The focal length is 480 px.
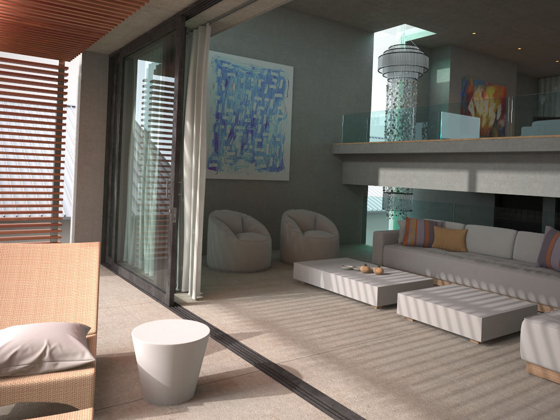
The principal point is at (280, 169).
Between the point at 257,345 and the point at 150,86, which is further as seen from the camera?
the point at 150,86

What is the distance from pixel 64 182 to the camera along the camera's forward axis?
33.8 feet

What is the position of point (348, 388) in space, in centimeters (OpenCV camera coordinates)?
(44, 142, 314)

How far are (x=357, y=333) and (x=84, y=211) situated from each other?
4295 millimetres

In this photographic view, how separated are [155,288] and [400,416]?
3.07m

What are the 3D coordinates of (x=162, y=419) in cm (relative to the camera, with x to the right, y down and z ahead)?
(-66, 139, 269)

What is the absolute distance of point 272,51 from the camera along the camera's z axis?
27.7 ft

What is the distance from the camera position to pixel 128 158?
19.9ft

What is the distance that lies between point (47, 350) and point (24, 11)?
320cm

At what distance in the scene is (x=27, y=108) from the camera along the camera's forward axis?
6.33 metres

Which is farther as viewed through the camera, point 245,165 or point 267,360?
point 245,165

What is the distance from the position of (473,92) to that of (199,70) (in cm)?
780

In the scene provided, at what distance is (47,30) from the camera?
503cm

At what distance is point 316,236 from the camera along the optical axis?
718 centimetres

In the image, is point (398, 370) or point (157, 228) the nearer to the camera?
point (398, 370)

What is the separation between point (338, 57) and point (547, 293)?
18.9ft

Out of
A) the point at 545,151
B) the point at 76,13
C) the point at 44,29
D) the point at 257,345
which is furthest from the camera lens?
the point at 545,151

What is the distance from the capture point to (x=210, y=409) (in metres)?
2.83

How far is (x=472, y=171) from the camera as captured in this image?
23.4 feet

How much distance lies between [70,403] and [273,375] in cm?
129

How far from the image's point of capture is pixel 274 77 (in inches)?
333

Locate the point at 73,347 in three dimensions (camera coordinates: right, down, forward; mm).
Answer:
(-1137, 978, 2655)

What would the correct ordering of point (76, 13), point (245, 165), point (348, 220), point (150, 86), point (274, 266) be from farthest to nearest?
point (348, 220) → point (245, 165) → point (274, 266) → point (150, 86) → point (76, 13)
